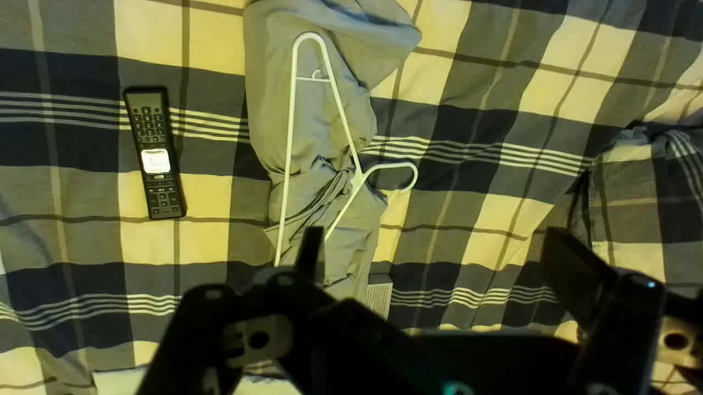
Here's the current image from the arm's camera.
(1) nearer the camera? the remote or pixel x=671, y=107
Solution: remote
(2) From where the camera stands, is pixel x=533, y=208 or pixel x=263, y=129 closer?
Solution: pixel x=263, y=129
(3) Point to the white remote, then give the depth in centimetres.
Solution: not in frame
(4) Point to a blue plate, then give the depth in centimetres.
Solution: not found
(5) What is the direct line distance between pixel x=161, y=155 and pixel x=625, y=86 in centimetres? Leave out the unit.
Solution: 76.6
